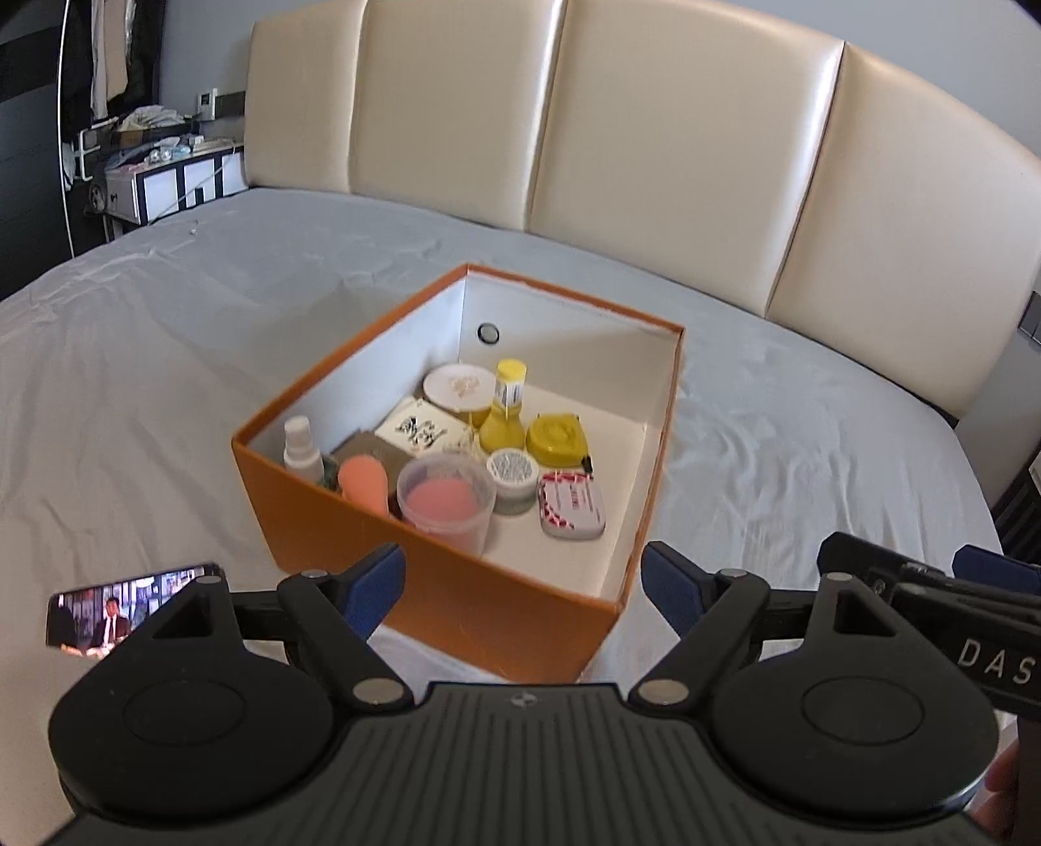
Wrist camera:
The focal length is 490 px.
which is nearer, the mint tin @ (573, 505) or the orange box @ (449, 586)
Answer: orange box
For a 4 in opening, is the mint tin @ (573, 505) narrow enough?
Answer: yep
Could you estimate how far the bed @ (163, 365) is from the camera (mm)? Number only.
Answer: 447
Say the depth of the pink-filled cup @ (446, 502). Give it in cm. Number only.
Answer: 31.9
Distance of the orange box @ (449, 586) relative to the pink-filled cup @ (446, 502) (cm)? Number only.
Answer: 9.7
